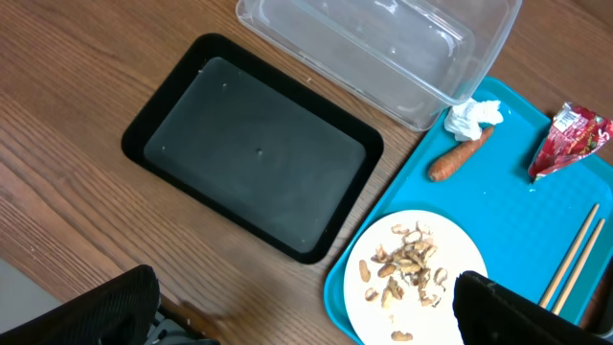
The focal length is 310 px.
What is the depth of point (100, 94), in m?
0.387
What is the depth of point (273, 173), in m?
0.397
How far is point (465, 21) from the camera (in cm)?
44.9
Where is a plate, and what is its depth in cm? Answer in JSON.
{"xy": [431, 322], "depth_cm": 38.4}
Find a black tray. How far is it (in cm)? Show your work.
Pixel: (235, 133)
Endpoints: (160, 88), (352, 204)
Span in the image = √((352 - 160)² + (204 - 88)²) = 224 px
True span ≈ 27.6 cm
Distance from the camera = focal length · true span / span in the image = 310 · 27.6 / 224 = 38.2 cm
